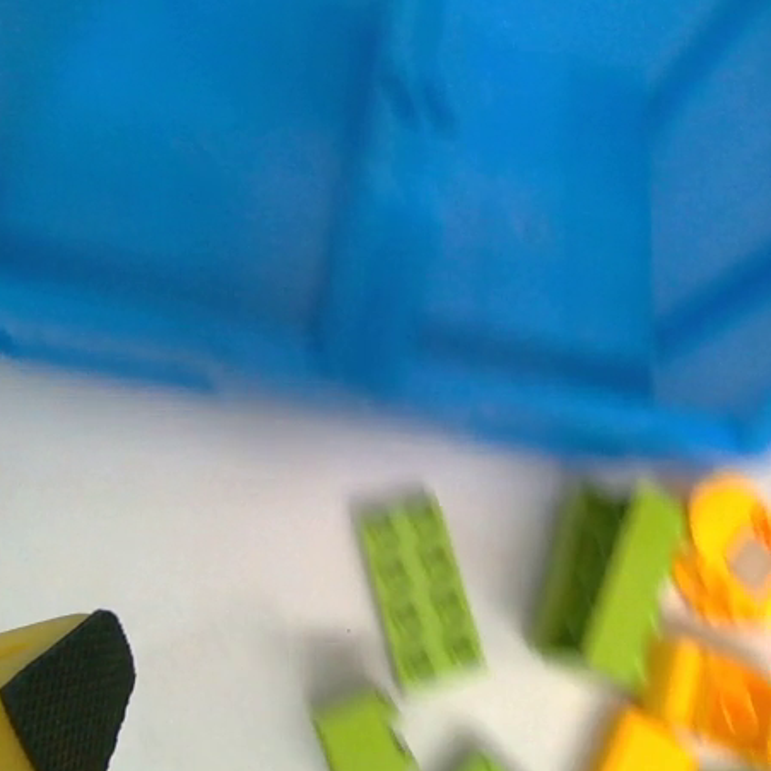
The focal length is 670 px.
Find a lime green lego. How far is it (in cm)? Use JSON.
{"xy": [433, 640], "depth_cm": 23.9}
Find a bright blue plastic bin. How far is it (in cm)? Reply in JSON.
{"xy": [554, 217], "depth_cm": 31.9}
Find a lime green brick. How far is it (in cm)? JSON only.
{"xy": [616, 549], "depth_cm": 23.7}
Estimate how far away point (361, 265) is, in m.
0.186
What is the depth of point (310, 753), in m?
0.224
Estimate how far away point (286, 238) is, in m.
0.277
